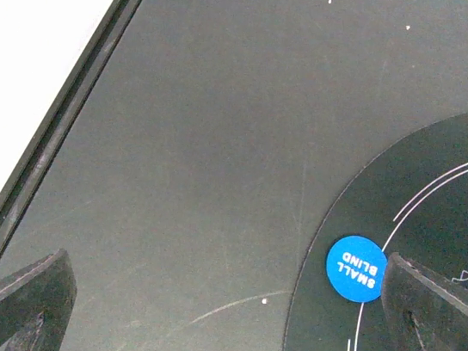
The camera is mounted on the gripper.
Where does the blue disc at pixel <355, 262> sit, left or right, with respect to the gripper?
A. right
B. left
A

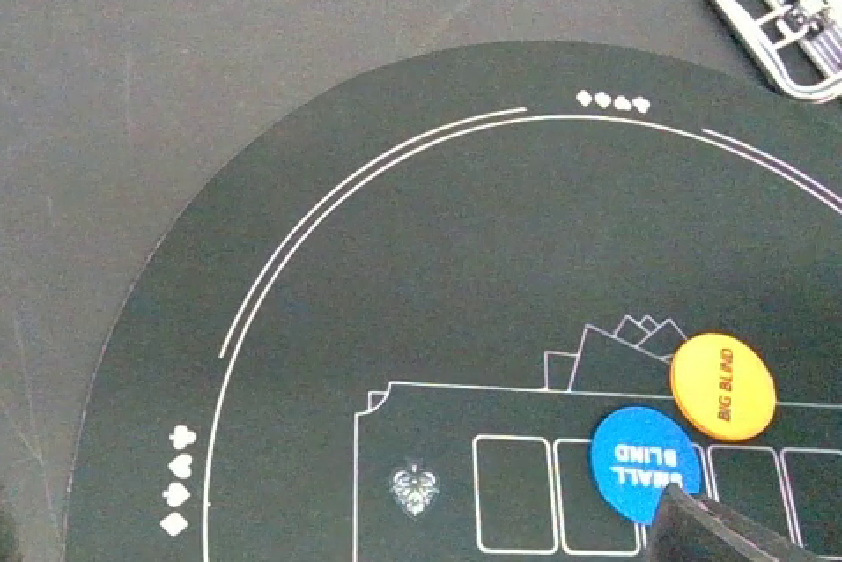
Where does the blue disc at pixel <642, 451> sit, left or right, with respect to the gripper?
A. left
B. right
B

